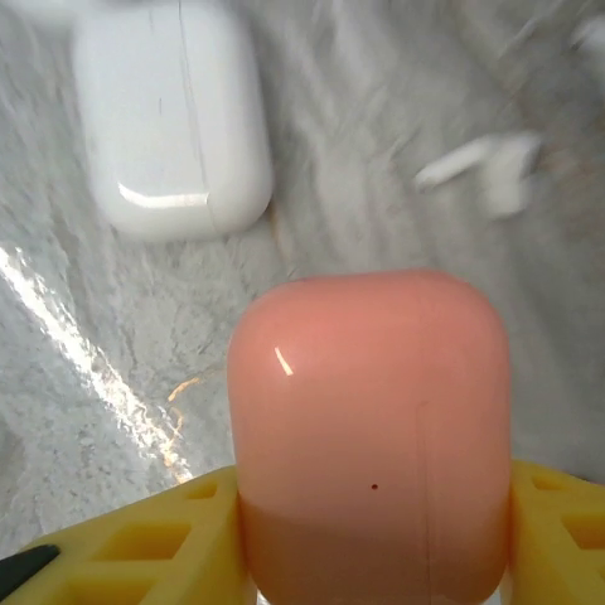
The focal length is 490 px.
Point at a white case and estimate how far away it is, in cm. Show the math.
Position in the image: (173, 120)
Edges: (84, 133), (262, 108)
Size in pixels = sqrt((262 - 84)**2 + (133 - 108)**2) = 180 px
Actual size ~ 4.4 cm
Depth = focal length * actual size / size in pixels = 490 * 4.4 / 180 = 12.0 cm
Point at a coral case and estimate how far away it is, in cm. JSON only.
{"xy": [368, 416], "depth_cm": 7.2}
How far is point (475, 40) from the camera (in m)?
0.14
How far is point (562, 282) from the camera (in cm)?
14.6
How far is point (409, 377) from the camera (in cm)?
7.2
